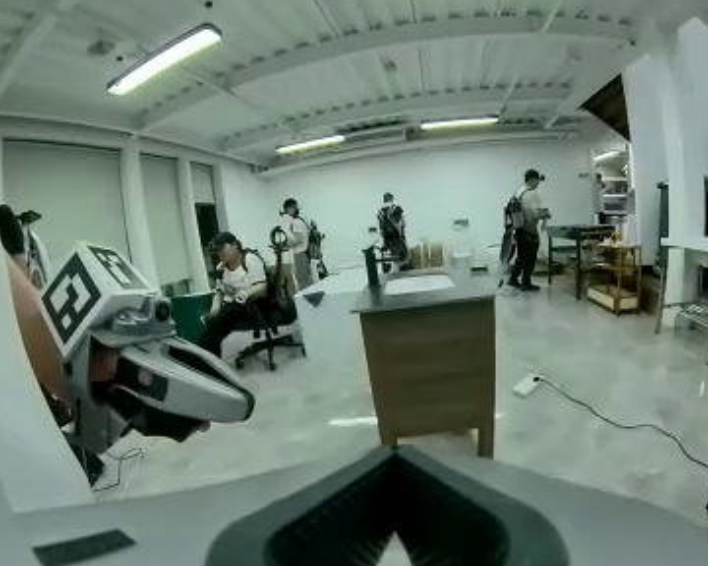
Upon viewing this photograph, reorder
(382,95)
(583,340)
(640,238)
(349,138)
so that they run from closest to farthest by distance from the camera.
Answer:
(583,340) → (640,238) → (382,95) → (349,138)

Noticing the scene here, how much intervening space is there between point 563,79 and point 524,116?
1.082 m

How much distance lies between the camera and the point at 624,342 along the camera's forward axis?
169.3cm

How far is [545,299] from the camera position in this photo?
3051mm

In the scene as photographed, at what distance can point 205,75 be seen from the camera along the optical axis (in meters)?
2.605

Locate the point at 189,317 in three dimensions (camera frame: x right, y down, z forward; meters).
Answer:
(-1.953, 0.386, 3.376)

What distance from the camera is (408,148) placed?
189.62 inches

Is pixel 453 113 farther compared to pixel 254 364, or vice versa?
pixel 453 113

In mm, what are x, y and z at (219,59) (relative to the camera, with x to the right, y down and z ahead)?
(-1343, -2130, 2450)

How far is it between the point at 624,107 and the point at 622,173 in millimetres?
1880

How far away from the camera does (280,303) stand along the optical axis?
2615 mm

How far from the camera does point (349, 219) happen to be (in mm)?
5393

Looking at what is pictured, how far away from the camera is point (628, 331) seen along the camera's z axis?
1.851m

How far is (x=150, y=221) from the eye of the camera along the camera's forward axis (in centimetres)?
380.9

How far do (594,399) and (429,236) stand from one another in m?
4.085

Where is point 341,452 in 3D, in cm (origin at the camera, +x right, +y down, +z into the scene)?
(-7.9, 82.3, 133.1)

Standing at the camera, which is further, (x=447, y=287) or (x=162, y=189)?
(x=162, y=189)

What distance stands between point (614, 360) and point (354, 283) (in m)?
2.097

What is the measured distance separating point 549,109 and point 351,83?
3.123 m

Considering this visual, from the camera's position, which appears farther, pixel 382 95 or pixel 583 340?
pixel 382 95

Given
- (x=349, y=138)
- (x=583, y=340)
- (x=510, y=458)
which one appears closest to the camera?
(x=510, y=458)

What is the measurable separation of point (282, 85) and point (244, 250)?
2.147m

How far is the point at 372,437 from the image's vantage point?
4.599 feet
